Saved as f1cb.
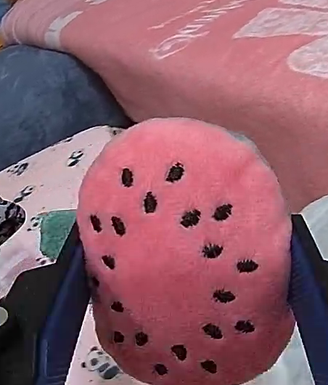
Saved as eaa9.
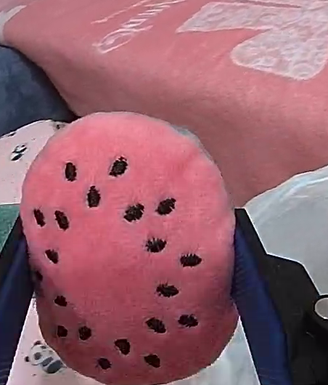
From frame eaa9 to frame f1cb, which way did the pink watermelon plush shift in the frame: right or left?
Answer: right
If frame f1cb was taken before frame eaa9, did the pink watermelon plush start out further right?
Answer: yes
